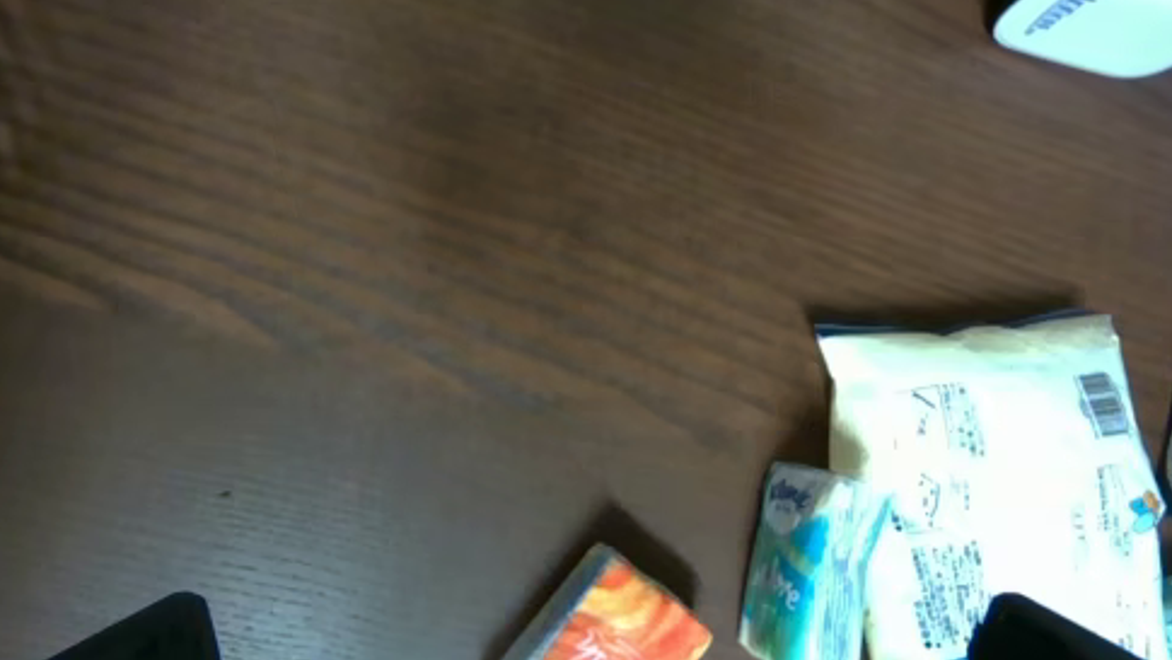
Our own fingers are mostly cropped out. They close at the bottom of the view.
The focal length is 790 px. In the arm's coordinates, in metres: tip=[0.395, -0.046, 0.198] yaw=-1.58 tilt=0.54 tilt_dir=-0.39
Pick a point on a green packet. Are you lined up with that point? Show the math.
Green packet: at (820, 508)
Where the gripper would land: (464, 474)
Error right in the image ~ 0.119 m
Error up in the image ~ -0.008 m
Image right, in the arm's axes = (cos(yaw), sin(yaw)) = (cos(-1.58), sin(-1.58)) = (-0.009, -1.000)
Image up, in the arm's axes = (-sin(yaw), cos(yaw)) = (1.000, -0.009)
Move = error right * image right + error up * image up = 0.119 * (-0.009, -1.000) + (-0.008) * (1.000, -0.009) = (-0.009, -0.119) m
New position = tip + move = (0.395, -0.046) + (-0.009, -0.119) = (0.386, -0.165) m
Length of the move = sqrt((-0.009)**2 + (-0.119)**2) = 0.119 m
Lined up (within 0.02 m)? 0.119 >= 0.02, so no
